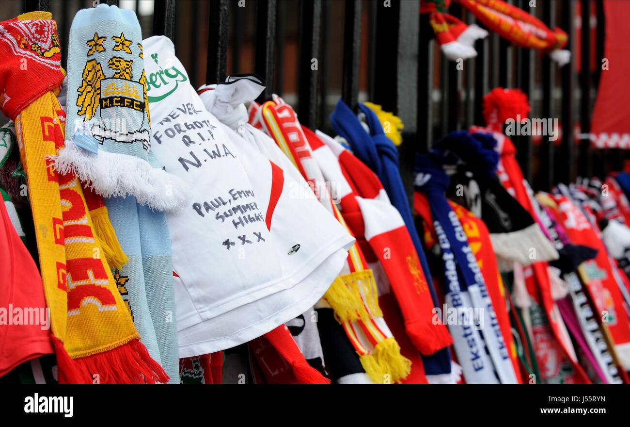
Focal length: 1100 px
how much further back is the navy blue scarf located at (394, 189) compared to the white fringe tassel located at (124, 177)
(Unit: m) Format: JSON
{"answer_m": 0.67}
how much further back is the scarf with white lettering located at (464, 281) compared to the yellow and red scarf located at (65, 221)
(Unit: m) Format: JSON
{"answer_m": 0.81}
What is the Euclidean distance between the navy blue scarf located at (394, 189) and the spot at pixel (199, 254) in m? Format: JSON
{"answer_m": 0.69}
depth of the spot at pixel (199, 254)
(Unit: m) Format: JSON
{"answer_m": 1.87}
